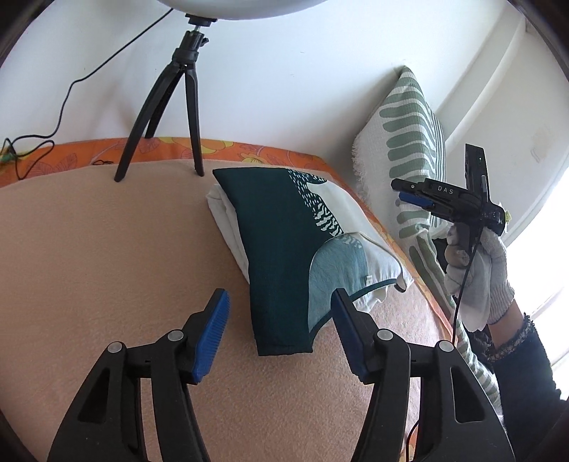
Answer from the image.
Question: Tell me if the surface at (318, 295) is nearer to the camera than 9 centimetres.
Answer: No

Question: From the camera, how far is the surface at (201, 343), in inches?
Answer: Somewhere near 2.8 inches.

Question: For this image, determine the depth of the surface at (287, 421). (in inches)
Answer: Maybe 5.4 inches.

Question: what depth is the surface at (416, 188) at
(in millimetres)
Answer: Roughly 259 millimetres from the viewpoint.

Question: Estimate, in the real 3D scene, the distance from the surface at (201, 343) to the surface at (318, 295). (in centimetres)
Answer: Close to 14.0 centimetres.

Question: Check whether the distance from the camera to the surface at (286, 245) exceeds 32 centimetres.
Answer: No

